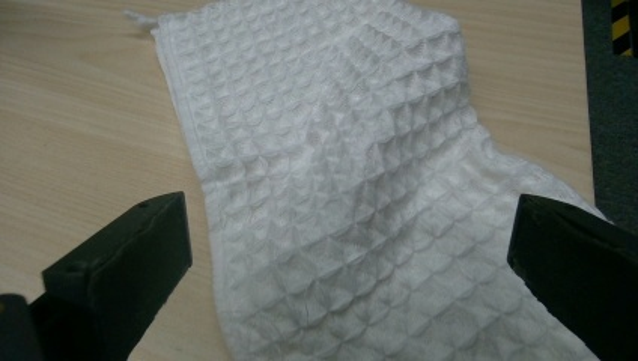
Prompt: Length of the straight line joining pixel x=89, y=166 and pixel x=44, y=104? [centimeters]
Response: 6.4 cm

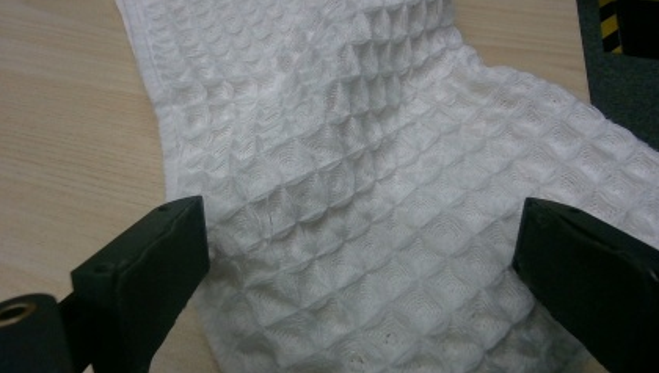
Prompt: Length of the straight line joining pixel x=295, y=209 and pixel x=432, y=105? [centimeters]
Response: 7.0 cm

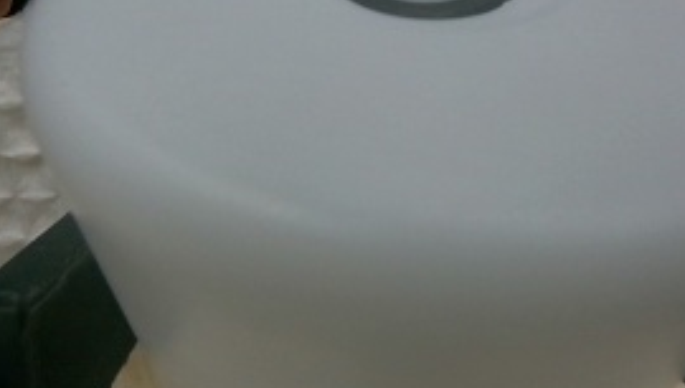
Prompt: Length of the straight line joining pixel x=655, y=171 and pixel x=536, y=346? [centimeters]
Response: 1.6 cm

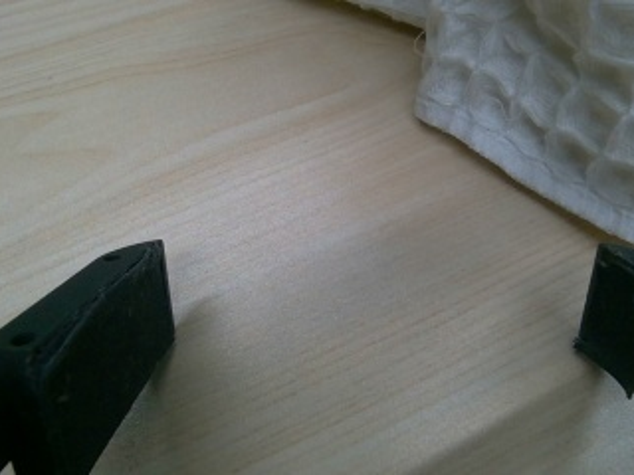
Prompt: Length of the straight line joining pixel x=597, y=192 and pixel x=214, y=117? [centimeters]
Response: 10.6 cm

